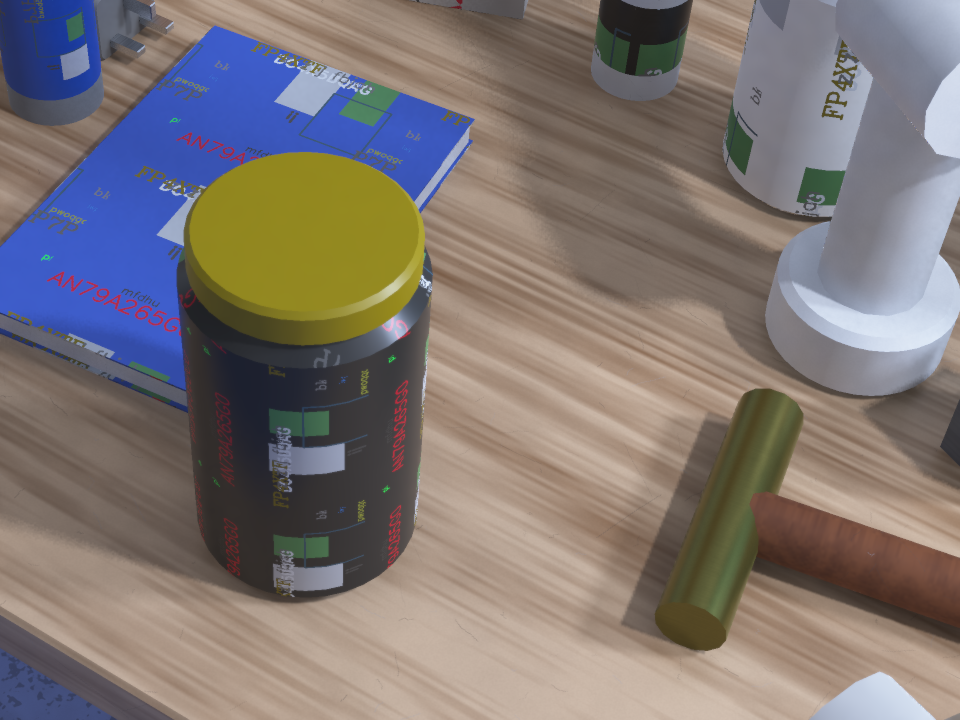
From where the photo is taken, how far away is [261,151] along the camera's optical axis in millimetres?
783

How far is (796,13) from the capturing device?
2.369 ft

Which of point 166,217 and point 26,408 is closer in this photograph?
point 26,408

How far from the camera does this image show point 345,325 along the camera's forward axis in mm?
539

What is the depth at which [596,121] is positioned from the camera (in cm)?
83.3

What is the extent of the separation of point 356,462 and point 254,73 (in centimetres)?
29.3

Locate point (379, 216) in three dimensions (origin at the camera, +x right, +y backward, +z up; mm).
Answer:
(-32, -562, 46)

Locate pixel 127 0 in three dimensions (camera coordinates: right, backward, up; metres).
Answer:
(-0.165, -0.826, 0.168)

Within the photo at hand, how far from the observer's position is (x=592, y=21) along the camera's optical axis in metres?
0.884

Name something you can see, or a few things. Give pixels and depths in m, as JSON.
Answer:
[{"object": "jar", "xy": [305, 369], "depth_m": 0.545}]

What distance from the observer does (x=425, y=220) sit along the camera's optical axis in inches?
30.73

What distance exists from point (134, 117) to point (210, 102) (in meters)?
0.035

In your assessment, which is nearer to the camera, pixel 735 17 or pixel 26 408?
pixel 26 408

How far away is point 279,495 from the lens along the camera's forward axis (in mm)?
593

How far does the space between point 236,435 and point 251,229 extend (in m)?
0.070

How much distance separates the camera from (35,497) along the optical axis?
26.23 inches

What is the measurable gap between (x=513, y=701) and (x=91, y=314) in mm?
236
